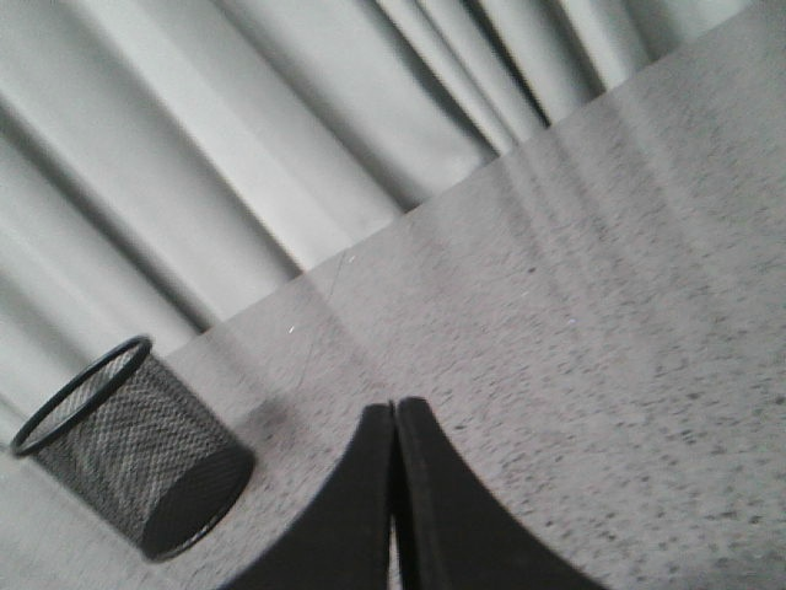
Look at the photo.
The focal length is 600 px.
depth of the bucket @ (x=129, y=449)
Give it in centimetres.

31.0cm.

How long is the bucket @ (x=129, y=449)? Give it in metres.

0.126m.

